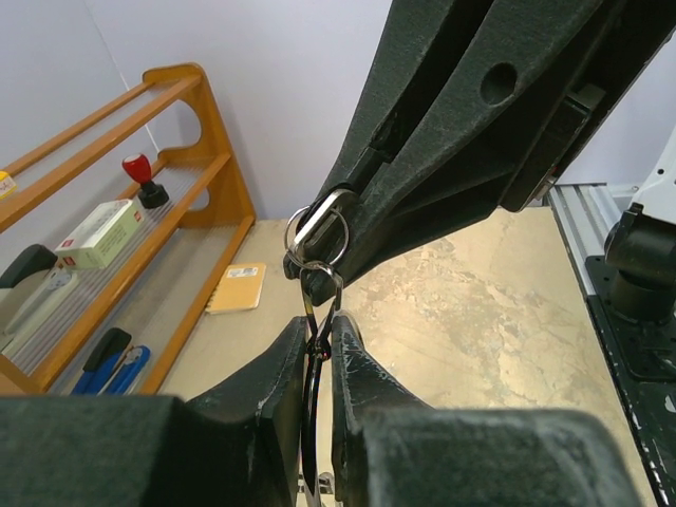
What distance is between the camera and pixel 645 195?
0.41m

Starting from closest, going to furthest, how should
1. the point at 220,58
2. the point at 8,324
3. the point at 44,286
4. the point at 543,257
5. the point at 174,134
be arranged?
the point at 8,324, the point at 44,286, the point at 543,257, the point at 220,58, the point at 174,134

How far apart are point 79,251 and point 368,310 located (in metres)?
0.38

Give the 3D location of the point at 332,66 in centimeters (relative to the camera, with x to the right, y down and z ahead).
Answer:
(-1.8, -30.9, 66.1)

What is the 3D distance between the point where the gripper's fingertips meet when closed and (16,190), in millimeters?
400

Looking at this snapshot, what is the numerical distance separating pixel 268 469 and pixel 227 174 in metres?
0.74

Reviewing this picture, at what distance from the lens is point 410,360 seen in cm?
51.1

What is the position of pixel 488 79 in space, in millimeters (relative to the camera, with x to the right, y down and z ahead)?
(33, -41, 94)

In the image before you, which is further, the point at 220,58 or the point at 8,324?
the point at 220,58

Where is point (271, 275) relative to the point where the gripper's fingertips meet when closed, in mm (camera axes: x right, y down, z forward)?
(-111, 5, 539)

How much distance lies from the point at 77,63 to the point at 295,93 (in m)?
0.35

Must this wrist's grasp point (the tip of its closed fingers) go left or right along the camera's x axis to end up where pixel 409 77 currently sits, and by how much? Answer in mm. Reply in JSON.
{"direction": "right", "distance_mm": 25}

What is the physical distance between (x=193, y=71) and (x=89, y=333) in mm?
419

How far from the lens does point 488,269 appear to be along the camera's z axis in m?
0.61

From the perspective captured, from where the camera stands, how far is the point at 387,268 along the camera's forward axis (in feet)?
2.13

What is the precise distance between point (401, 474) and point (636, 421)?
494 mm

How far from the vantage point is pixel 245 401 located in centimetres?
7.4

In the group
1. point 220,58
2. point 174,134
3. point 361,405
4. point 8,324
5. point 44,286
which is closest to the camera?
point 361,405

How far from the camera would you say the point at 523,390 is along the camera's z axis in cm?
45.5

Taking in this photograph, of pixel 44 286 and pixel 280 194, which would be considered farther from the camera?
pixel 280 194

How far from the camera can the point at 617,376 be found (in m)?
0.45

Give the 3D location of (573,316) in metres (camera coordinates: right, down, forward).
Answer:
(0.292, 0.075, 0.519)

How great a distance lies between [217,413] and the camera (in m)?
0.07

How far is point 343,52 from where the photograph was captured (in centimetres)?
64.3

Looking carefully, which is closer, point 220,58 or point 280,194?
point 220,58

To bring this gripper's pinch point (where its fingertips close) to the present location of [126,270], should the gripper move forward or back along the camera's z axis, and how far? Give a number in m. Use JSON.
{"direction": "forward", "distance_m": 0.345}

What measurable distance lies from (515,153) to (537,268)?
52.1 cm
